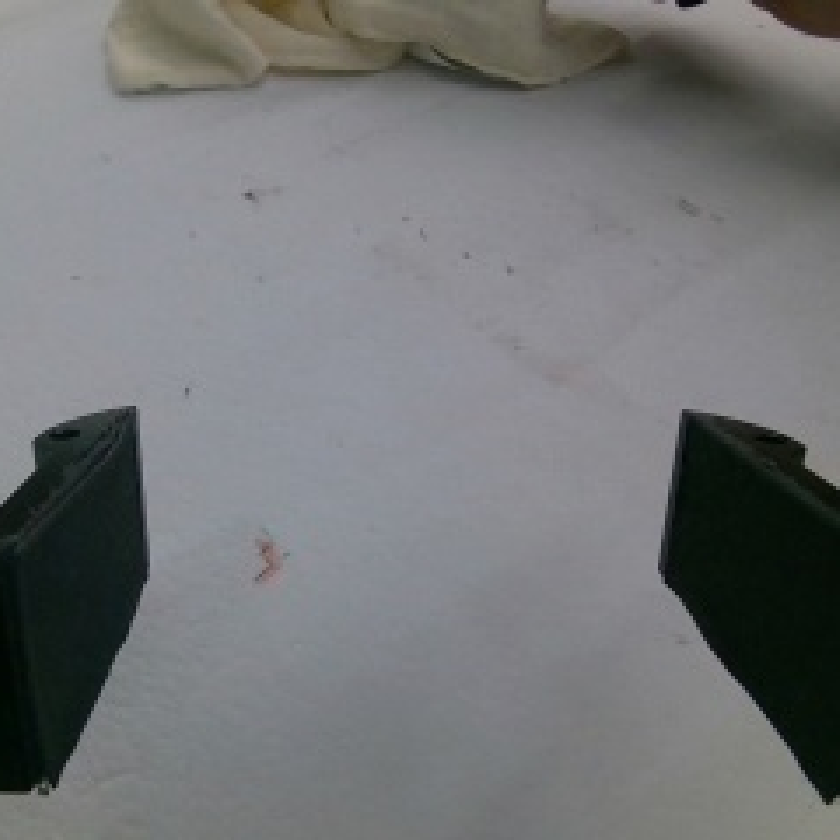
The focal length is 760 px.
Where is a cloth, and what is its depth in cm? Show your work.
Position in the image: (180, 43)
Edge pixels: (106, 45), (624, 45)
Size in pixels = 624 - 106 = 518 px
Actual size ≈ 21.8 cm
Distance from the camera = focal length × actual size / size in pixels = 760 × 21.8 / 518 = 32.0 cm
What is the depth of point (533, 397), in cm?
19.9
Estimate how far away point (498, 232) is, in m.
0.244
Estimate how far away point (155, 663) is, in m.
0.151
